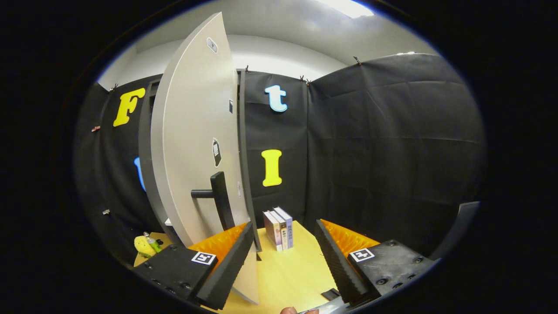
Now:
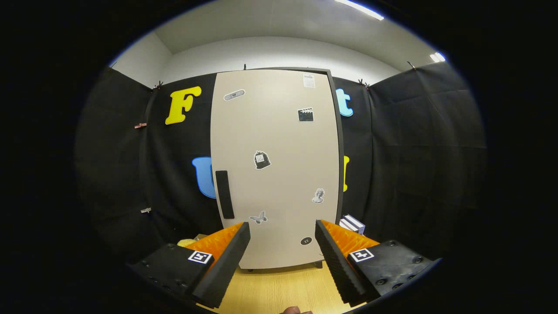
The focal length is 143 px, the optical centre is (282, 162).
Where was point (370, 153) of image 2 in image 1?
[304, 147]
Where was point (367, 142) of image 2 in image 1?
[301, 136]
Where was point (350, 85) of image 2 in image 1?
[289, 81]
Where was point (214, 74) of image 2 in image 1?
[160, 75]
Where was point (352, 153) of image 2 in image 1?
[285, 147]
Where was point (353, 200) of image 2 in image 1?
[287, 193]
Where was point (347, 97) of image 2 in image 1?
[282, 93]
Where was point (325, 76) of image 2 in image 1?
[235, 75]
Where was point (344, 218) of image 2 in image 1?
[274, 210]
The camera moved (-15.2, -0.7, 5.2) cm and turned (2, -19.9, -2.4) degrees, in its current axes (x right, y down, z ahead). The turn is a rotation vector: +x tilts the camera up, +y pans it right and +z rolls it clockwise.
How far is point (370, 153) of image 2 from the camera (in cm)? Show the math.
Same point in image 1: (304, 147)
Lens distortion: too large to triangulate
Depth by eye ≈ 115.6 cm
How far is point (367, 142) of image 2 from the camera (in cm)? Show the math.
Same point in image 1: (301, 136)
Lens distortion: too large to triangulate
Depth by eye ≈ 114.7 cm
